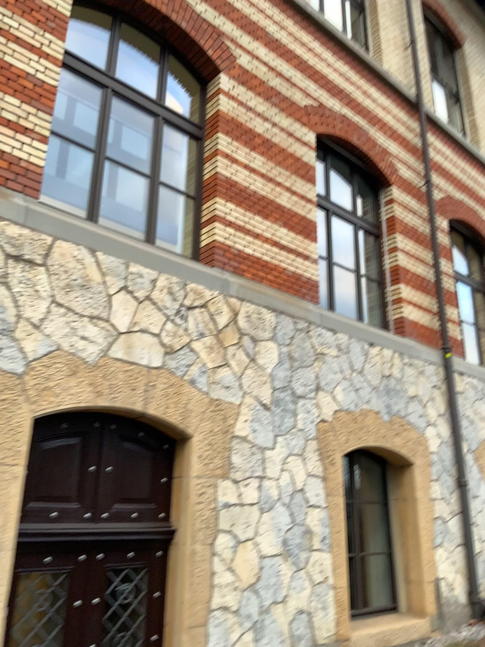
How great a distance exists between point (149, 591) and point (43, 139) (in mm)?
3640

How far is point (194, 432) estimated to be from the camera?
445cm

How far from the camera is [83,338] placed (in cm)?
397

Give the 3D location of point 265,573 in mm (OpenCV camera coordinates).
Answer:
(201, 2180, 4559)

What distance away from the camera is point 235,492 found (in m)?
4.55

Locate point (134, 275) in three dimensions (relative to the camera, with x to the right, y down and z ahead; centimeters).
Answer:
(-88, -34, 440)

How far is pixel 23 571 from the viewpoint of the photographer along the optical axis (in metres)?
3.54

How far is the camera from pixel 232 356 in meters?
4.93

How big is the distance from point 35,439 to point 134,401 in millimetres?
744

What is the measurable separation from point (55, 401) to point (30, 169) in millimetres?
1831

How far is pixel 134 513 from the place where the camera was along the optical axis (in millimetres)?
4199

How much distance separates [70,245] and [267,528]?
290cm

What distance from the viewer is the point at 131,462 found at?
4.29 meters

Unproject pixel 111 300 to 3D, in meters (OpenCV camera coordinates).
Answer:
(-1.02, -0.12, 4.21)

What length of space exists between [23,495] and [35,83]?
3.18 metres

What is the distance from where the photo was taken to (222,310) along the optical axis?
4.96m

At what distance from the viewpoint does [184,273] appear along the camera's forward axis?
4.80 m
